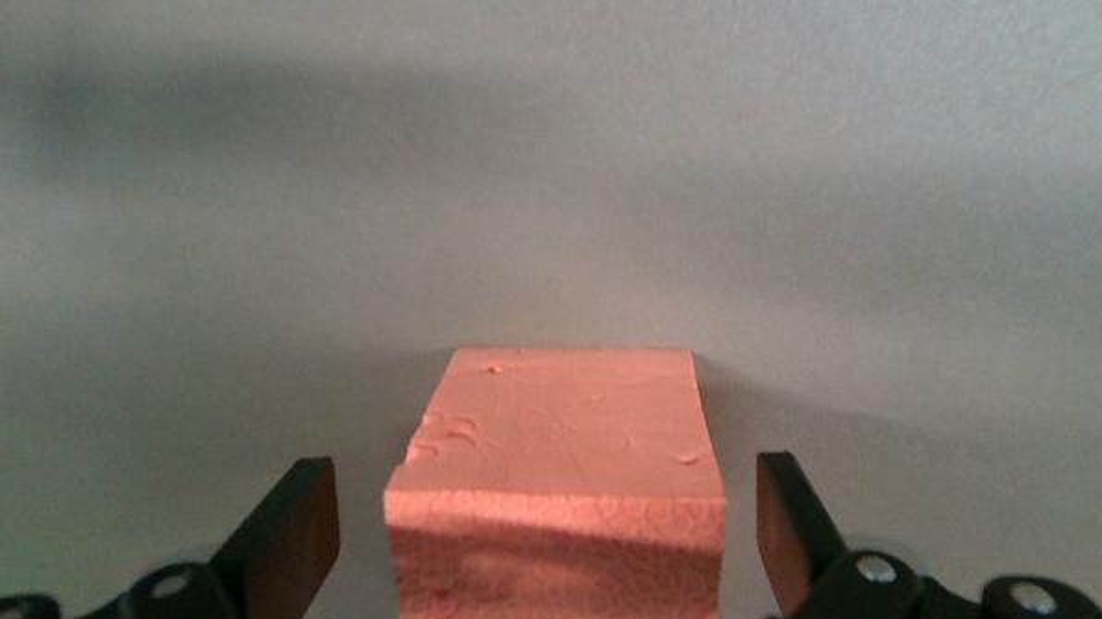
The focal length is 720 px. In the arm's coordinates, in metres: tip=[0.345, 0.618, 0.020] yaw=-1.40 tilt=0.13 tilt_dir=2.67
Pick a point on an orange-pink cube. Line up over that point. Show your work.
Orange-pink cube: at (555, 488)
Going straight down, the gripper lands at: (548, 464)
Offset right in the picture: about 0.006 m
Offset up in the picture: about 0.018 m, after correcting for the viewing angle (in raw pixels, the point is below the landing spot)
Picture right, in the arm's axes = (cos(yaw), sin(yaw)) = (cos(-1.40), sin(-1.40)) = (0.170, -0.985)
Picture up, in the arm's axes = (-sin(yaw), cos(yaw)) = (0.985, 0.170)
Move = offset right * picture right + offset up * picture up = 0.006 * (0.170, -0.985) + 0.018 * (0.985, 0.170) = (0.019, -0.003) m
Target = tip + move = (0.345, 0.618) + (0.019, -0.003) = (0.364, 0.615) m
Length of the move = sqrt(0.019^2 + (-0.003)^2) = 0.019 m
Lined up to begin with (within 0.02 m)? 0.019 < 0.02, so yes
